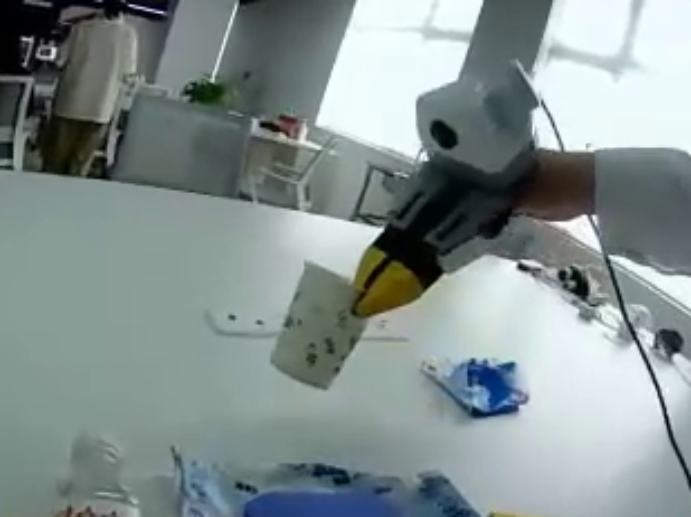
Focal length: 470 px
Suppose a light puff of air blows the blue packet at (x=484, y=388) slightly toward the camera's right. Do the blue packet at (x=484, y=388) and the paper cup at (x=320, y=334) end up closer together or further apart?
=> further apart
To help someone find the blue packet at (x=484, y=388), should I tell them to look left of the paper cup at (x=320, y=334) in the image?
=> no
